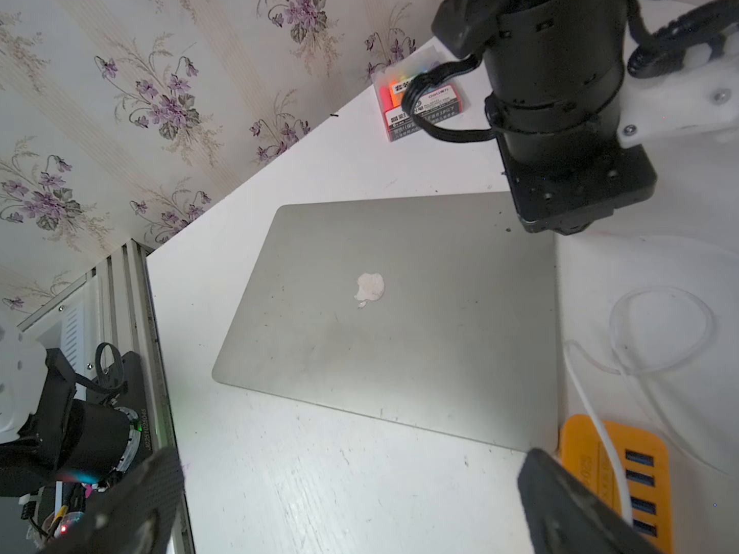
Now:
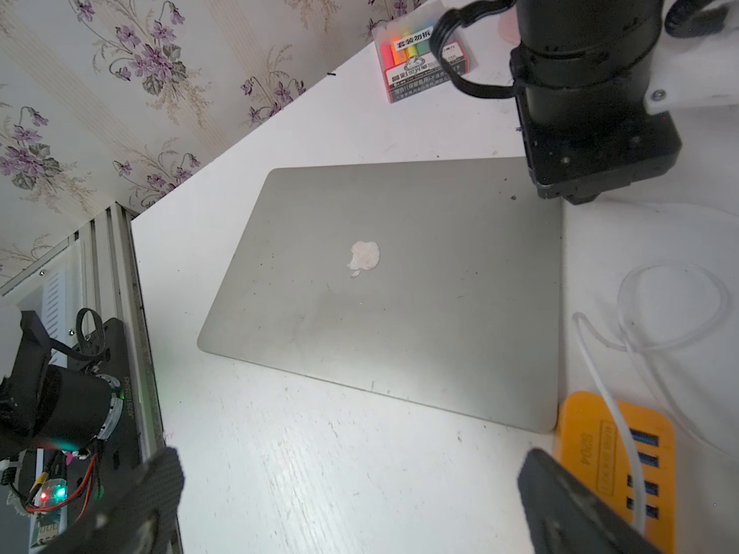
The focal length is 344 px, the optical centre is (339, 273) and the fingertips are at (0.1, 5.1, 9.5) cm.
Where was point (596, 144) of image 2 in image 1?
[576, 179]
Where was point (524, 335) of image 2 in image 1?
[523, 361]
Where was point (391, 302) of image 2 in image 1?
[397, 332]
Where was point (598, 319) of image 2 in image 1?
[593, 344]
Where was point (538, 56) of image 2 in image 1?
[509, 106]
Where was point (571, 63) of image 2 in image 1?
[541, 112]
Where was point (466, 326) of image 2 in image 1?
[468, 353]
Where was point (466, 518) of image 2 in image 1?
[475, 541]
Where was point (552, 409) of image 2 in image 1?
[553, 431]
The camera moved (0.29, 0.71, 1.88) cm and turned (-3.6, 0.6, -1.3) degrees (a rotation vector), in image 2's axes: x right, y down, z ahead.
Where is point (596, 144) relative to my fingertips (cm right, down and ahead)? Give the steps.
Same point in image 1: (576, 179)
Lens distortion: small, but non-square pixels can throw off triangulation
Estimated depth ≈ 19.9 cm
Right of the camera ≈ 14.9 cm
Down from the camera ≈ -6.9 cm
Offset = (right, down, depth) - fingertips = (14.9, -6.9, 19.9) - (0.1, 5.1, 9.5) = (14.8, -12.0, 10.4) cm
Would the fingertips close on that exact spot? no
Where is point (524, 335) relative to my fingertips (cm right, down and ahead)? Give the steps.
Same point in image 1: (523, 361)
Lens distortion: small, but non-square pixels can throw off triangulation
Estimated depth ≈ 24.9 cm
Right of the camera ≈ 13.3 cm
Down from the camera ≈ 4.2 cm
Offset = (right, down, depth) - fingertips = (13.3, 4.2, 24.9) - (0.1, 5.1, 9.5) = (13.2, -0.9, 15.4) cm
Would the fingertips close on that exact spot? no
